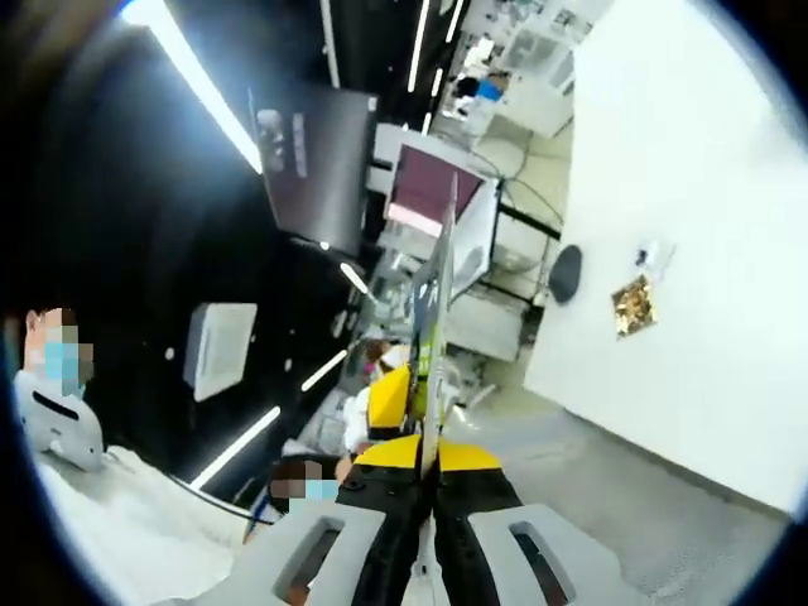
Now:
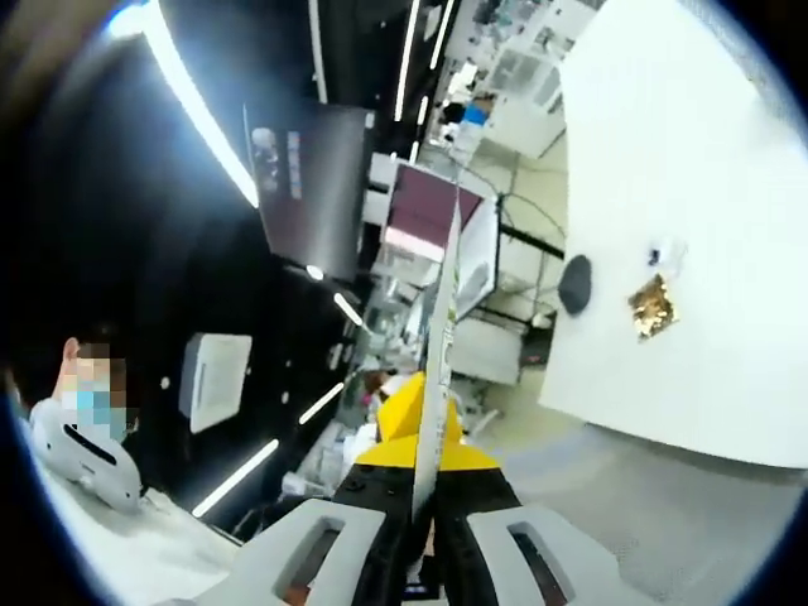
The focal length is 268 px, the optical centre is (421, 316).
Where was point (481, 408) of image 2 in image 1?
[479, 381]
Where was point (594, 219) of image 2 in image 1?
[590, 211]
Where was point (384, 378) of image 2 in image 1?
[386, 347]
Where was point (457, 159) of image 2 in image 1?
[469, 133]
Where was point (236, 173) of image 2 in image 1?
[244, 148]
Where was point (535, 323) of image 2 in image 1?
[536, 302]
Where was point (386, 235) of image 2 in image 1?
[390, 211]
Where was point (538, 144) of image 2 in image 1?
[552, 124]
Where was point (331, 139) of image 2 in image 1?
[335, 121]
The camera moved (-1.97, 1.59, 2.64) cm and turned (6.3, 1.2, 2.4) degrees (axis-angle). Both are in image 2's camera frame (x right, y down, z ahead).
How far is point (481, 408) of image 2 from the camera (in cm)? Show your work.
In image 1: (479, 381)
Lens distortion: small
Without the rotation = (479, 381) rotated by (-6.3, -1.2, -2.4) degrees = (478, 410)
Disparity in x = 478 - 481 = -3 px, too small to triangulate
Depth ≈ 217.2 cm
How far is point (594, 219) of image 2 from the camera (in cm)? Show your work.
In image 1: (590, 211)
Lens distortion: too large to triangulate
Depth ≈ 37.5 cm
